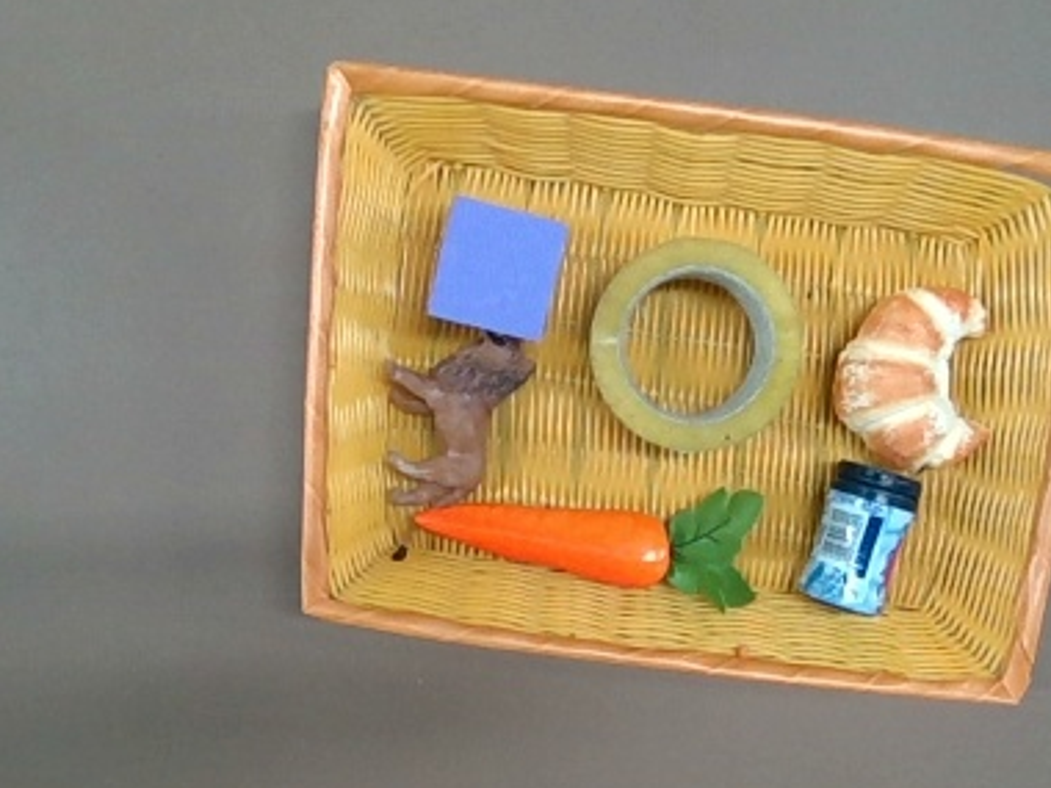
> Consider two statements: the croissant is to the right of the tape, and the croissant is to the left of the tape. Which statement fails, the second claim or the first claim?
The second claim
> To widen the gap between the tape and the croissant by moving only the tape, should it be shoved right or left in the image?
Left
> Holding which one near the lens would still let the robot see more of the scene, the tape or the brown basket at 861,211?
The tape
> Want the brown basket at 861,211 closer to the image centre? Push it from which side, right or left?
Right
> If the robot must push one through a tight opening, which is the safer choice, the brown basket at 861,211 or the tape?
The tape
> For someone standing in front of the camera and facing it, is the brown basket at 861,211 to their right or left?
Left
